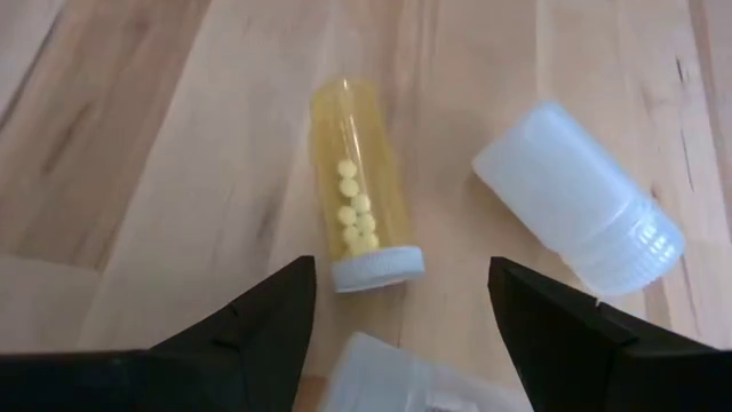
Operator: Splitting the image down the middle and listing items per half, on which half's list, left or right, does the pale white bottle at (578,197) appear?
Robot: Right.
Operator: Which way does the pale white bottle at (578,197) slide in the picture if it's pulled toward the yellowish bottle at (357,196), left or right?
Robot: Left.
